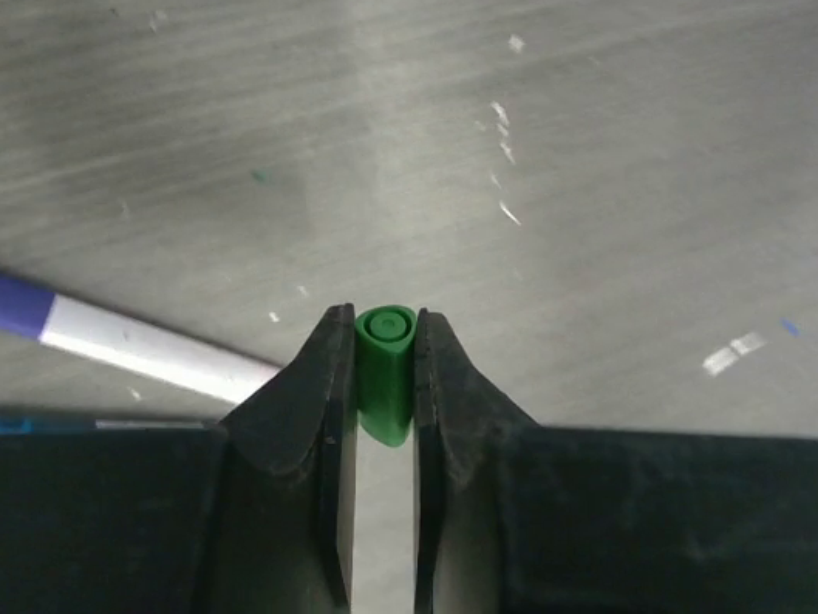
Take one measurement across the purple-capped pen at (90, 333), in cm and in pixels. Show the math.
Actual size ≈ 1.3 cm
Opposite edges: (83, 357), (99, 308)
Size in the image = √((99 - 83)² + (357 - 308)²) = 52 px
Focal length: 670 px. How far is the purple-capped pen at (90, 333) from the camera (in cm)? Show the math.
Depth = focal length × actual size / size in the image = 670 × 1.3 / 52 = 16.8 cm
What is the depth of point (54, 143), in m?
0.157
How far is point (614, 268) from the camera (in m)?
0.228
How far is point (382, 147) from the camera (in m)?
0.183
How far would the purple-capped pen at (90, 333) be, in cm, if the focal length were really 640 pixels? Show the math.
Depth = focal length × actual size / size in the image = 640 × 1.3 / 52 = 16.0 cm
